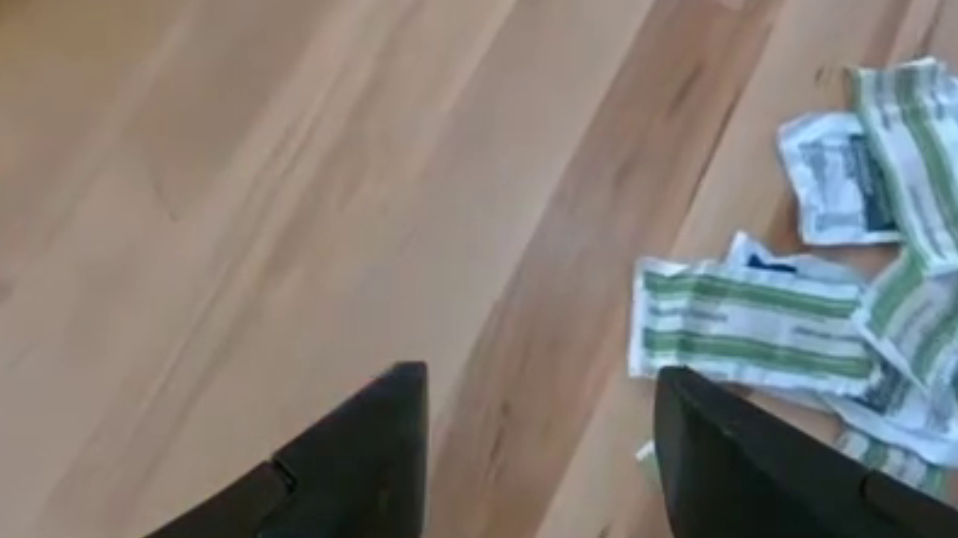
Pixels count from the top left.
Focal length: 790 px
Question: How broad is the long green-and-white strip seen at 748,323 in m? Answer in a sentence.
Answer: The long green-and-white strip seen at 748,323 is approximately 0.038 m in width.

Question: depth of the long green-and-white strip seen at 748,323
Report lengths in m. Answer in a sentence.
Answer: The distance from the camera to the long green-and-white strip seen at 748,323 is 0.256 m.

Question: Please estimate the real-world length of the long green-and-white strip seen at 748,323, taking its longest visible dimension. Report lengths in m. Answer in a sentence.
Answer: The length of the long green-and-white strip seen at 748,323 is about 0.075 m.

